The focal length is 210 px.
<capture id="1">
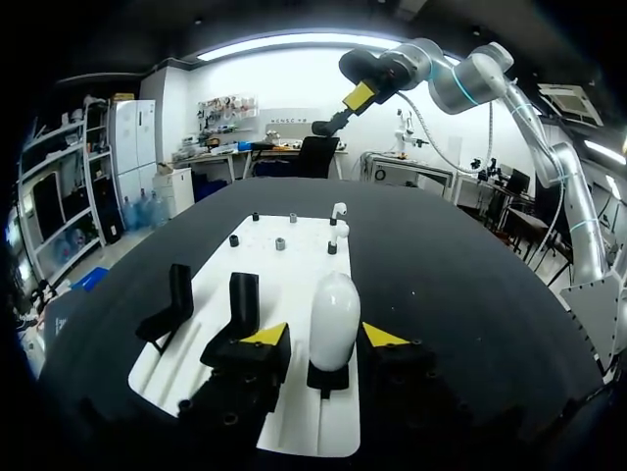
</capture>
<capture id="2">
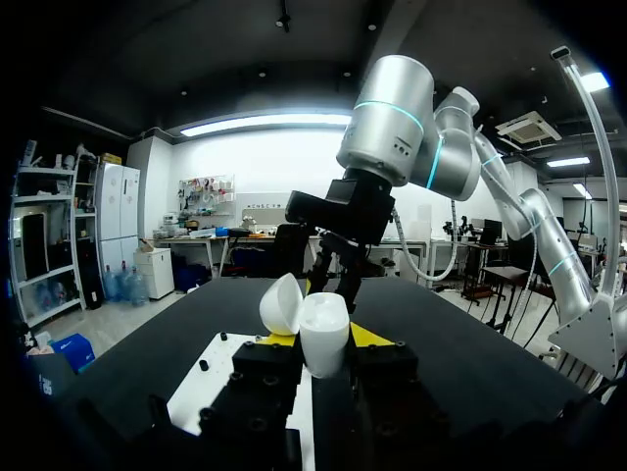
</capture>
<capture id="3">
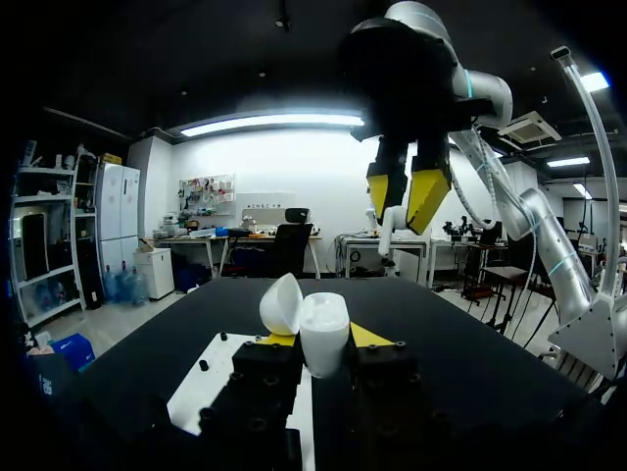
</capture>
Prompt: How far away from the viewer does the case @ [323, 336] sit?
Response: 3.7 inches or so.

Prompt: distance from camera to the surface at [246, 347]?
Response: That's 3.3 inches.

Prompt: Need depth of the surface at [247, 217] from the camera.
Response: It's roughly 113.4 inches from the lens.

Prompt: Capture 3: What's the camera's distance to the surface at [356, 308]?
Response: Depth: 17.8 inches.

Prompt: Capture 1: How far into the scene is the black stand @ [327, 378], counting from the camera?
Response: Around 3.4 inches.

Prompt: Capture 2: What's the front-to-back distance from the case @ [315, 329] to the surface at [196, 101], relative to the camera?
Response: The surface at [196, 101] sits 81.6 inches further back.

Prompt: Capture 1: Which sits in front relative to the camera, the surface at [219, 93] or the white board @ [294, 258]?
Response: The white board @ [294, 258] is nearer.

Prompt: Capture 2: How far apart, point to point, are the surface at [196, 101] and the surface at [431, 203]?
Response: ~167.7 inches

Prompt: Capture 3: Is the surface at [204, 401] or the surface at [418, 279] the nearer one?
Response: That's the surface at [204, 401].

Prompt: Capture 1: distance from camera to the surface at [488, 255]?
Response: Close to 10.8 inches.

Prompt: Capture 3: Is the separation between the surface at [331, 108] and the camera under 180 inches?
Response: yes

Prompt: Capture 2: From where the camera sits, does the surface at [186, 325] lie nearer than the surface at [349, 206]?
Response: no

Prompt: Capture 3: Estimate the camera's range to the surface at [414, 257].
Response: Close to 106.4 inches.

